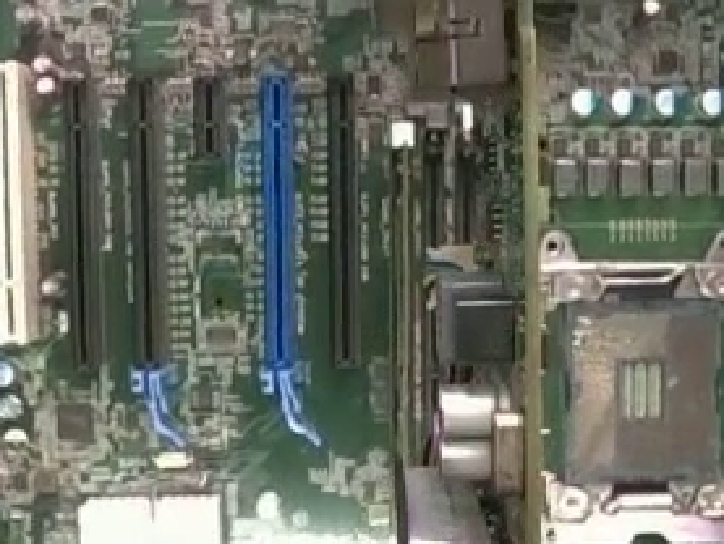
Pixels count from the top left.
**What's the camera's distance to the CPU socket @ (641, 388)? A rough figure will do.**
13in.

**Looking at this photo, what's the depth of pixel (505, 30)? A rough figure will do.**
The depth is 5in.

**please estimate depth for pixel (14, 456)
A rough figure will do.**
That's 13in.

**Any idea how far the CPU socket @ (641, 388) is from pixel (14, 456)? A rough figure will do.**
They're about 8in apart.

**How much is the distance from pixel (665, 45) to pixel (205, 485)? A rough figure will do.**
8in

**Distance of pixel (205, 485) from the lens? A rough figure will do.**
Looks like 13in.

**How far is it from pixel (505, 30) over to pixel (105, 500)? A rough figure will do.**
Around 10in, point to point.

